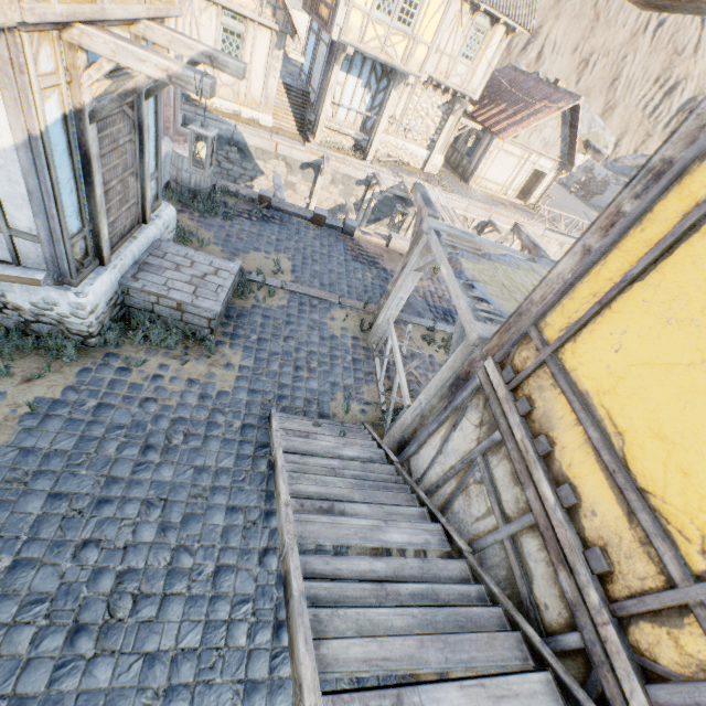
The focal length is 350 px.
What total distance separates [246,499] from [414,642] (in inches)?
126

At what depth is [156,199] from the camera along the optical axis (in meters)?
6.91

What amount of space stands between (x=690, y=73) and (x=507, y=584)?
82.2 meters

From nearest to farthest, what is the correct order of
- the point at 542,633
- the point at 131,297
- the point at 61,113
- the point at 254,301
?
the point at 542,633, the point at 61,113, the point at 131,297, the point at 254,301

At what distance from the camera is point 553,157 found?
862 inches

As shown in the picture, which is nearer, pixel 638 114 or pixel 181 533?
pixel 181 533

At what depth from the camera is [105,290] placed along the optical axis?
5.37 m

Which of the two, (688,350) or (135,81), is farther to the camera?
(135,81)

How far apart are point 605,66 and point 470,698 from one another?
3032 inches

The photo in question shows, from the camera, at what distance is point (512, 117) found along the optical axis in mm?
20422

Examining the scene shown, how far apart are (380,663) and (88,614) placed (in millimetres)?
3302

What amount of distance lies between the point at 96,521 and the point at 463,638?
4.12 metres

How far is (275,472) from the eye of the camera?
159 inches

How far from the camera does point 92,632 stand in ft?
11.5

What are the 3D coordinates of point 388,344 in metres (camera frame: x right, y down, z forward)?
(0.74, -0.17, 7.25)

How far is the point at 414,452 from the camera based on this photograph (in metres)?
4.86

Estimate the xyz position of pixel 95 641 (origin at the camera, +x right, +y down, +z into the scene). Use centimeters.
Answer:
(-254, 284, 348)

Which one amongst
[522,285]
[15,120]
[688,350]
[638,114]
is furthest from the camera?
[638,114]

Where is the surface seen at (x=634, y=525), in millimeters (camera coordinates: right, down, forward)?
(1781, 1091, 2230)

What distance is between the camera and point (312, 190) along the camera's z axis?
16.7 metres

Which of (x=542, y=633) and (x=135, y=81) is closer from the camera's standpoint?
(x=542, y=633)

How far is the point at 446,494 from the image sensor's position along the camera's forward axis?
13.2 ft

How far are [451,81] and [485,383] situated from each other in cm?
1962
